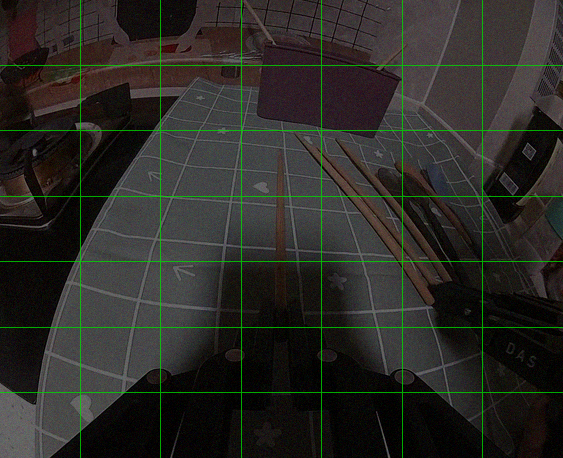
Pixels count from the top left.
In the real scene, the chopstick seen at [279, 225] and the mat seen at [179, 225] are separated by 7.4 centimeters, point to point.
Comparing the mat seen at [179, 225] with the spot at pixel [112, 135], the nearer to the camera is the mat seen at [179, 225].
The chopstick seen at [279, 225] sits 18.8 centimeters from the camera.
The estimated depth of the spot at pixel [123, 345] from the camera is 10.8 centimeters.
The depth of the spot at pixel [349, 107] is 30.9 centimeters.
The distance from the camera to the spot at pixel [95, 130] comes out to 23.7 centimeters.
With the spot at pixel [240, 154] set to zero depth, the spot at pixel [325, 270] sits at -8.0 centimeters.
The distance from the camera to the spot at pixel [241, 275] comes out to 15.6 centimeters.
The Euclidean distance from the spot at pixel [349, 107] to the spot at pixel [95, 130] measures 33.9 centimeters.
